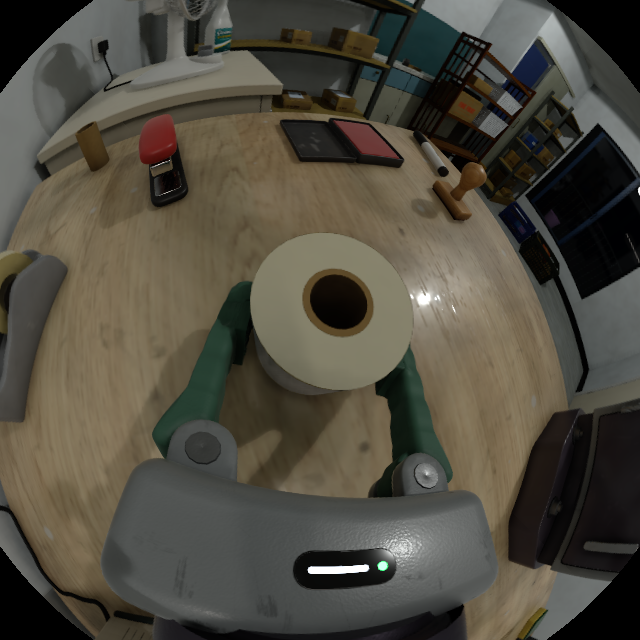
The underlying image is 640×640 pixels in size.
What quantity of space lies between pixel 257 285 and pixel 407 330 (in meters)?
0.067

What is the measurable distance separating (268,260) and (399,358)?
0.069m

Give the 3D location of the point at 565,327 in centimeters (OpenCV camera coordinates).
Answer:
(318.4, 9.7, 187.1)

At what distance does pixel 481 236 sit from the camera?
0.259 m

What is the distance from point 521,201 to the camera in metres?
2.278

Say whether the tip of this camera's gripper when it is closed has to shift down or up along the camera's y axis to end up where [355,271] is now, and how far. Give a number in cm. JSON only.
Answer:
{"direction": "up", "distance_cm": 2.4}

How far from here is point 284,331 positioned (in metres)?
0.087

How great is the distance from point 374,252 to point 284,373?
0.071 m

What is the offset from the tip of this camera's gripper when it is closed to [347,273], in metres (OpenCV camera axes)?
(0.013, -0.023, -0.034)

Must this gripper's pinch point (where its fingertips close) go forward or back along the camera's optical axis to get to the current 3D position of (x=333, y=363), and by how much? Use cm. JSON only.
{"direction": "back", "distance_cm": 4.8}

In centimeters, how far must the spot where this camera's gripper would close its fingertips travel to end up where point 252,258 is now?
7.6

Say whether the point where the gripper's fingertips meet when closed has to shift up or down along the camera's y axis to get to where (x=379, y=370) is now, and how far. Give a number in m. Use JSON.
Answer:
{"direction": "down", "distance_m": 0.018}

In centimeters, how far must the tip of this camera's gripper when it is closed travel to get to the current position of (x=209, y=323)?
7.3

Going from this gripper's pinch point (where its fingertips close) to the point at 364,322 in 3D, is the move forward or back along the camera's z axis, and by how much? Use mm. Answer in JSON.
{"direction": "back", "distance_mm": 40}

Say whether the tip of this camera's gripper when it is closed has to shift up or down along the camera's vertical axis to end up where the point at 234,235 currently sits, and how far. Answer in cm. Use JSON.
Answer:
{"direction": "up", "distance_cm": 6.9}

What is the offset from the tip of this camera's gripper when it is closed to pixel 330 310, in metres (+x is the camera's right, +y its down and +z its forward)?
(0.006, -0.008, -0.001)

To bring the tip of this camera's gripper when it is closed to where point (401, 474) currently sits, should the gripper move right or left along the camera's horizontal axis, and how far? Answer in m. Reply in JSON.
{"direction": "right", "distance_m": 0.024}

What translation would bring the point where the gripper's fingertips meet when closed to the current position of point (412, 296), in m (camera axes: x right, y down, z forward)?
(0.079, -0.022, 0.054)

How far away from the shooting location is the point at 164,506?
2.5 cm

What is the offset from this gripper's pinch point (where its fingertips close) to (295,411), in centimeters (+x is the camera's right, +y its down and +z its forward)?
(-1.5, 5.4, 0.3)
